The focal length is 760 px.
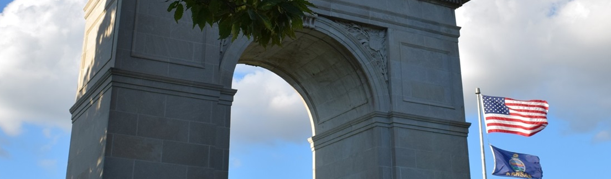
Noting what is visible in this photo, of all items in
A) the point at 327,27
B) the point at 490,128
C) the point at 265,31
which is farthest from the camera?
the point at 490,128

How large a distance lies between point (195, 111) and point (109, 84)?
2219mm

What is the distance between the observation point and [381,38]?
23337 mm

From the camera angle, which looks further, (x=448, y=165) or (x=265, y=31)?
(x=448, y=165)

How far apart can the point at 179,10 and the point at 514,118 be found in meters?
18.7

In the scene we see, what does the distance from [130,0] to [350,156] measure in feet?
27.4

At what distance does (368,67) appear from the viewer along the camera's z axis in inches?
898

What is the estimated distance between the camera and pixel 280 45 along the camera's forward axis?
11181mm

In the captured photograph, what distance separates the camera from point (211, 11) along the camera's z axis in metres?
11.1

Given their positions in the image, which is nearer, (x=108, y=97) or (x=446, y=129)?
(x=108, y=97)

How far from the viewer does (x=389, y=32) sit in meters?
23.3

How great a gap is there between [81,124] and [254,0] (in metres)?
10.9

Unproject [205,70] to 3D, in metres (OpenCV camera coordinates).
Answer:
(-2.60, -0.49, 19.80)

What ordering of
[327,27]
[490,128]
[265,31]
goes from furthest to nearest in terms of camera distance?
[490,128] > [327,27] > [265,31]

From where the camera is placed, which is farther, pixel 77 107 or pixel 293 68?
pixel 293 68

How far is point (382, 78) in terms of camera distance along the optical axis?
74.6ft

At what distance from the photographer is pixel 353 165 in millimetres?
23324

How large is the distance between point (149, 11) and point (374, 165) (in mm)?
7691

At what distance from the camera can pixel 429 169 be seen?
22068 millimetres

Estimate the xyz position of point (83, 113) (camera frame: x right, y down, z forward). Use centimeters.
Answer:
(-599, 64, 2053)

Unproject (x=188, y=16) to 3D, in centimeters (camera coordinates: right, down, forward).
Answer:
(-310, -193, 2010)

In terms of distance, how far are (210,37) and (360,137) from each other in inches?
230

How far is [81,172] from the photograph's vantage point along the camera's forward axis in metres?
19.4
